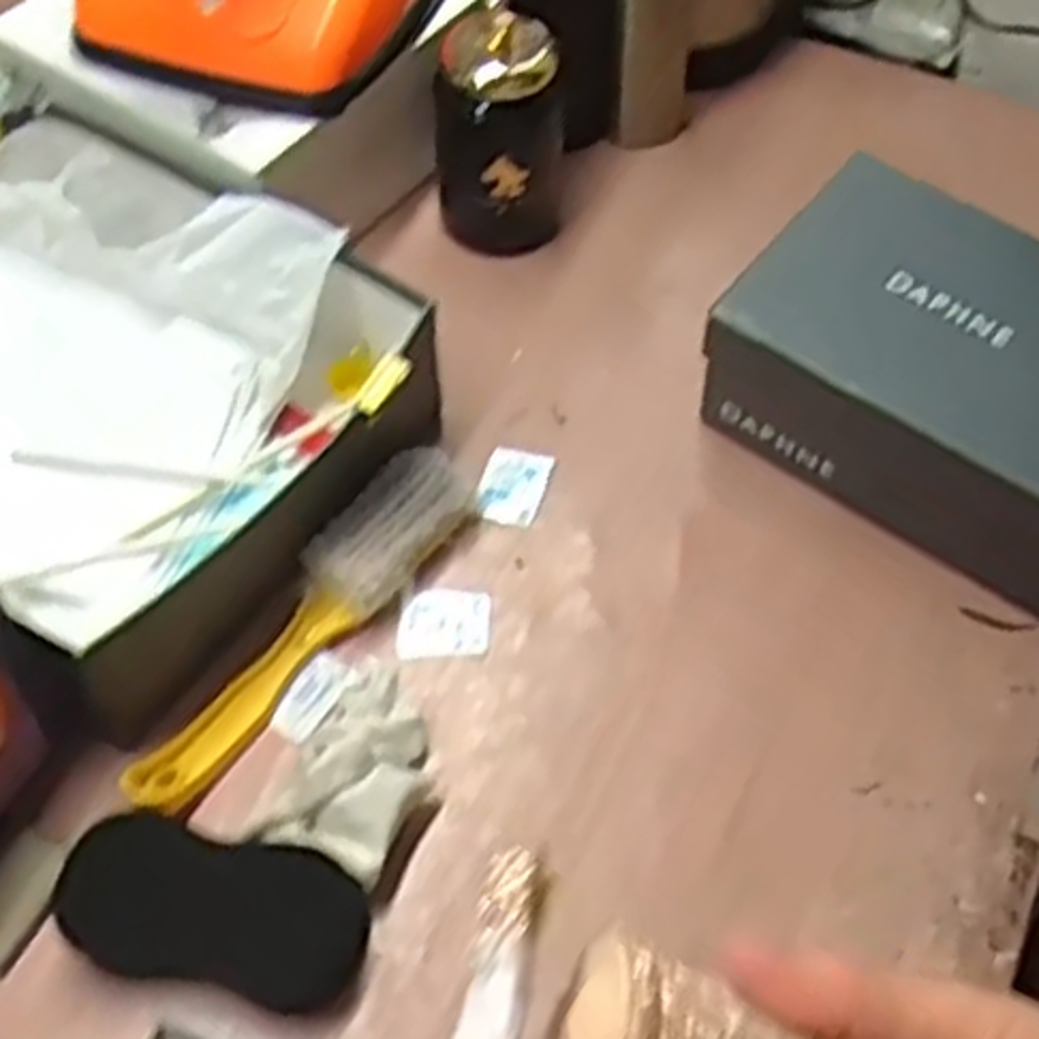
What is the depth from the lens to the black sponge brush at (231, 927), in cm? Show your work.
Edge pixels: (59, 875), (366, 951)
Physical size across the view ≈ 13.7 cm
Apparent size = √((366 - 59)² + (951 - 875)²) = 316 px
Focal length ≈ 1420 px
Distance from the camera = focal length × physical size / apparent size = 1420 × 13.7 / 316 = 61.6 cm
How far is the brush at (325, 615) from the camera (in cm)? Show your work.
Edge pixels: (456, 466), (132, 805)
Physical size across the view ≈ 23.3 cm
Apparent size = √((456 - 132)² + (805 - 466)²) = 469 px
Distance from the camera = focal length × physical size / apparent size = 1420 × 23.3 / 469 = 70.5 cm
